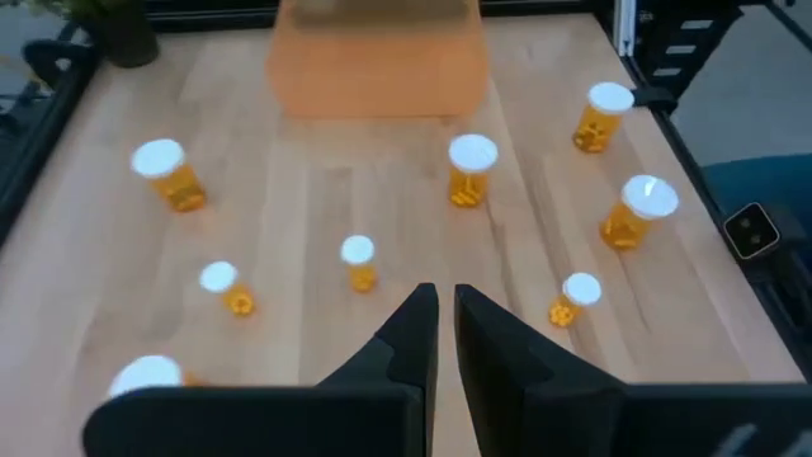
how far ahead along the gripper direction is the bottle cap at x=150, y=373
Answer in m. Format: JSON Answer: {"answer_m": 0.129}
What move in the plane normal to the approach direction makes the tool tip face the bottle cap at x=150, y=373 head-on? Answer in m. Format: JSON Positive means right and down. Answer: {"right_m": -0.186, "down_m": 0.128}
